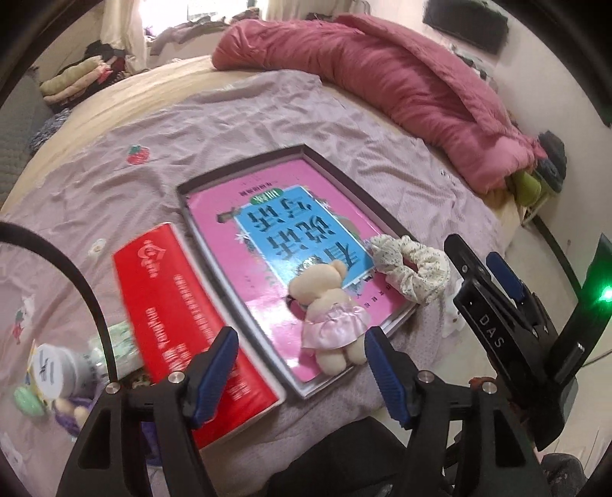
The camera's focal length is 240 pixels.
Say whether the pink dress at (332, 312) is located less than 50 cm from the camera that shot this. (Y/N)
Y
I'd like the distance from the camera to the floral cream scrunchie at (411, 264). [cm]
I'd estimate 25.8 cm.
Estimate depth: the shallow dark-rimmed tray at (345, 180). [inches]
That's 13.1 in.
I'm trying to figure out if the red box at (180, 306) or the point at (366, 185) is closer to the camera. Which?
That would be the red box at (180, 306).
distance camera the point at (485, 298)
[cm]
Its depth is about 10.3 cm.
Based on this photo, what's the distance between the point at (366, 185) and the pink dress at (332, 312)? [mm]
roughly 249 mm
